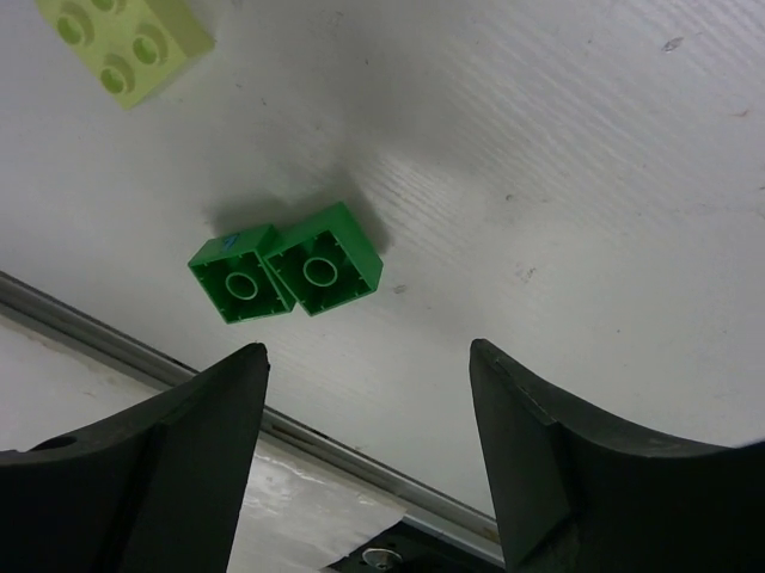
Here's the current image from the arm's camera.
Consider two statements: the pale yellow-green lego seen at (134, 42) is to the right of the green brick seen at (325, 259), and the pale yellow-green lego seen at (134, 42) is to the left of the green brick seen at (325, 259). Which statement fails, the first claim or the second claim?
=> the first claim
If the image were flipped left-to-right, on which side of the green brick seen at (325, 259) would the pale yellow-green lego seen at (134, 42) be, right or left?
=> right
